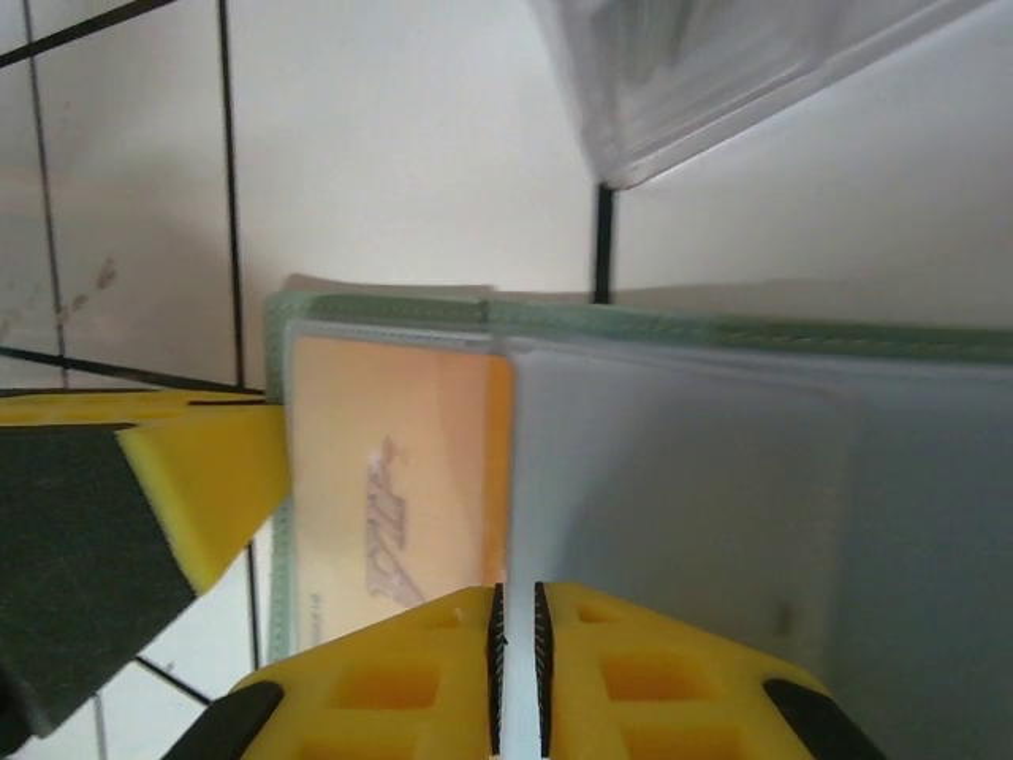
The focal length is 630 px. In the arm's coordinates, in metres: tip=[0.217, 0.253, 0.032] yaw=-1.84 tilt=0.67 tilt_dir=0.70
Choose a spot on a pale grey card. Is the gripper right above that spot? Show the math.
Pale grey card: pixel (681, 493)
Going straight down, the gripper lands at: (589, 565)
Error right in the image: about 0.017 m
Error up in the image: about 0.015 m
Image right, in the arm's axes = (cos(yaw), sin(yaw)) = (cos(-1.84), sin(-1.84)) = (-0.266, -0.964)
Image up, in the arm's axes = (-sin(yaw), cos(yaw)) = (0.964, -0.266)
Move = error right * image right + error up * image up = 0.017 * (-0.266, -0.964) + 0.015 * (0.964, -0.266) = (0.010, -0.020) m
Goal = tip + move = (0.217, 0.253) + (0.010, -0.020) = (0.227, 0.233) m
Distance to move = sqrt(0.010^2 + (-0.020)^2) = 0.022 m
Lined up (within 0.02 m)? 0.022 >= 0.02, so no
